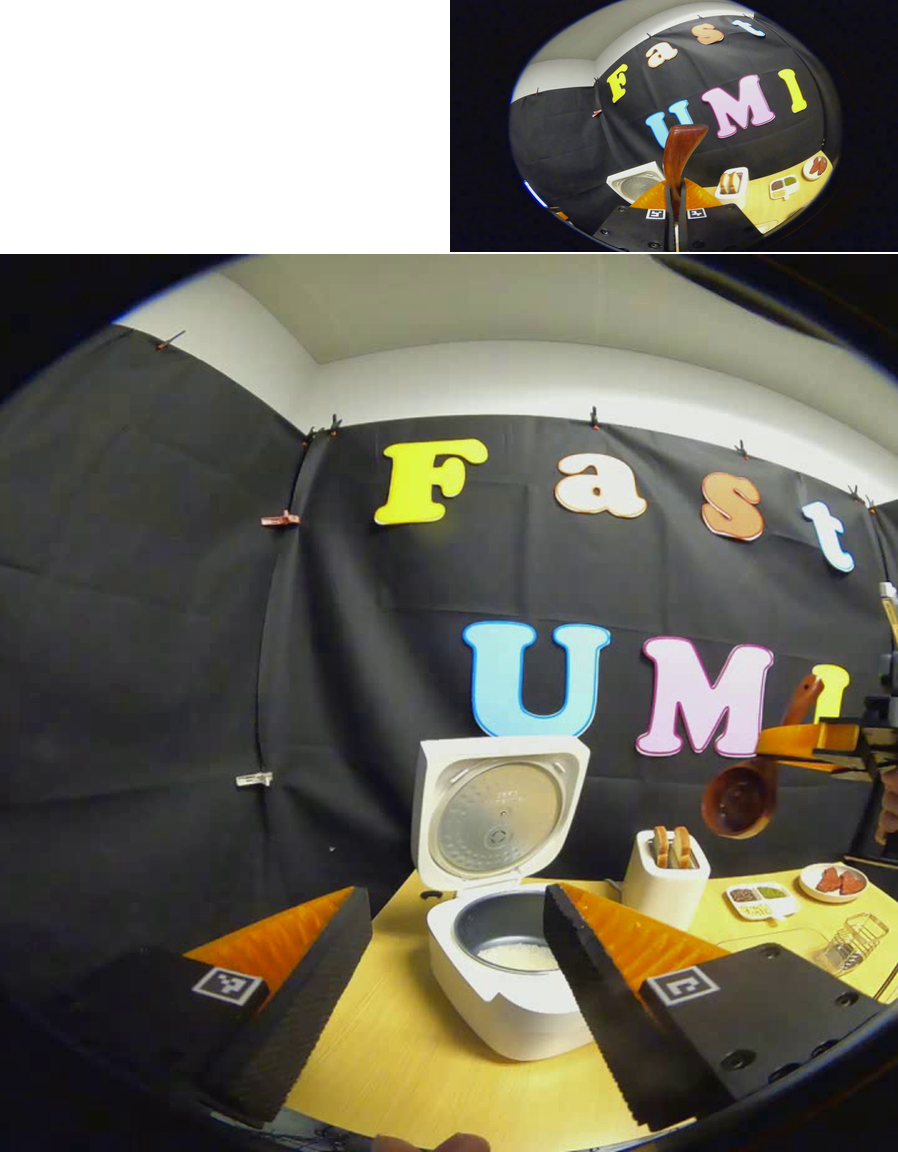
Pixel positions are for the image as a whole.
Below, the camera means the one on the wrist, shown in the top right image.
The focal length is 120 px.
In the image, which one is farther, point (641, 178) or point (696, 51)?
point (696, 51)

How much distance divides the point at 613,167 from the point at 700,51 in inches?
51.45

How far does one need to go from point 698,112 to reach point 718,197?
1.678 ft

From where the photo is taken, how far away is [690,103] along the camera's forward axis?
0.65 meters

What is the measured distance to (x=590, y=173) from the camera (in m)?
0.79

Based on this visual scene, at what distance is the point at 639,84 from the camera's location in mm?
759

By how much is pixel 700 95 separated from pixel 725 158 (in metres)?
0.45

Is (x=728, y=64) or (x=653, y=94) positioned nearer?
(x=728, y=64)

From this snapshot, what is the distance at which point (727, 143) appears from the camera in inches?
23.27

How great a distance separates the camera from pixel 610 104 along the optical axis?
2.789 ft

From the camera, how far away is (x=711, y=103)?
589mm

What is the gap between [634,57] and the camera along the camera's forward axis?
2.445 ft

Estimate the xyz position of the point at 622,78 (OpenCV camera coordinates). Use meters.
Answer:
(-0.448, -0.481, 0.791)

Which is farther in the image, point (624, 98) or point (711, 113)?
point (624, 98)

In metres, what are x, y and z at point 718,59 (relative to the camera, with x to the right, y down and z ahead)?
(0.257, -0.456, 0.507)

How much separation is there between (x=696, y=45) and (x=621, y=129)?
0.91 metres

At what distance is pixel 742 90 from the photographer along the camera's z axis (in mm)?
490
